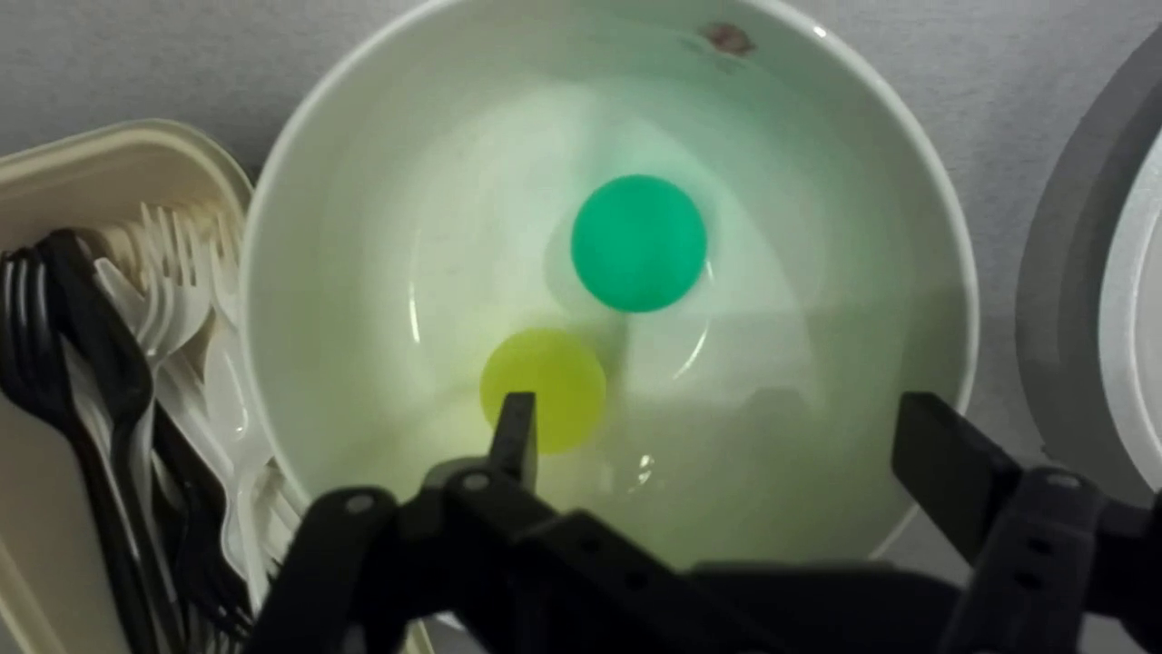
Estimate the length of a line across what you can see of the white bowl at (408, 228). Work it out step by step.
Physical size ≈ 17.4 cm
Endpoints: (241, 283), (976, 283)
Size in pixels = 976 - 241 = 735 px
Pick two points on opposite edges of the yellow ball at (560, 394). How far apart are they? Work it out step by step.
Physical size ≈ 4.2 cm
Endpoints: (491, 354), (599, 418)
Size in pixels = sqrt((599 - 491)^2 + (418 - 354)^2) = 126 px
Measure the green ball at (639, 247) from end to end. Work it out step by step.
Physical size ≈ 4.3 cm
Endpoints: (639, 174), (639, 312)
Size in pixels = 312 - 174 = 138 px
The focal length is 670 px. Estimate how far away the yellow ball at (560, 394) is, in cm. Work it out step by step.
Distance from the camera = focal length * physical size / size in pixels = 670 * 4.2 / 126 = 22.3 cm
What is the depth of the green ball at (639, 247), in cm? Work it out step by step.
Distance from the camera = focal length * physical size / size in pixels = 670 * 4.3 / 138 = 20.9 cm
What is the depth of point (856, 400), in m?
0.189
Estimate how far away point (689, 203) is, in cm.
20.6
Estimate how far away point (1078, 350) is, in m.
0.229
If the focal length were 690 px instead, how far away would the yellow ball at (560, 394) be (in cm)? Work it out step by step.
Distance from the camera = focal length * physical size / size in pixels = 690 * 4.2 / 126 = 23.0 cm
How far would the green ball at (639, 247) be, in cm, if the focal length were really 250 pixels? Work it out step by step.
Distance from the camera = focal length * physical size / size in pixels = 250 * 4.3 / 138 = 7.8 cm
